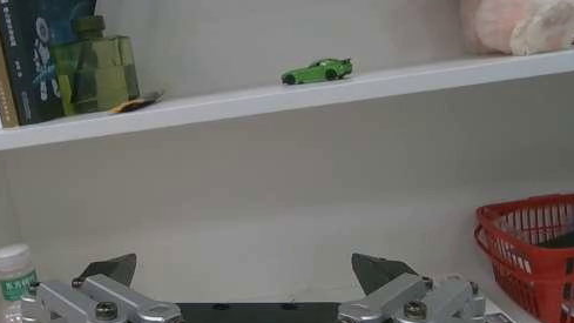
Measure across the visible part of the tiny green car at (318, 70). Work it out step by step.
Real size ~ 8.3 cm
Edge pixels: (280, 76), (352, 66)
Size in the image = sqrt((352 - 280)**2 + (76 - 66)**2) = 73 px
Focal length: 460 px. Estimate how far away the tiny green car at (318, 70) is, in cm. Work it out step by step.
Depth = focal length * real size / size in the image = 460 * 8.3 / 73 = 52.3 cm
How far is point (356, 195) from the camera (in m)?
0.718
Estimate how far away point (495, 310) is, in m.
0.593
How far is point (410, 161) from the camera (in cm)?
70.4
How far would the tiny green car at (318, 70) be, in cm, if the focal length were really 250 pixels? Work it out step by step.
Depth = focal length * real size / size in the image = 250 * 8.3 / 73 = 28.4 cm
